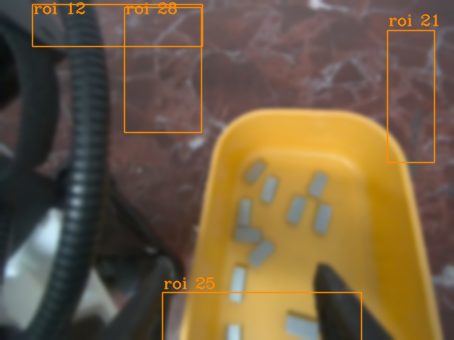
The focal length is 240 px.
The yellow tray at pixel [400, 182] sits 16.2 centimeters from the gripper's fingertips.
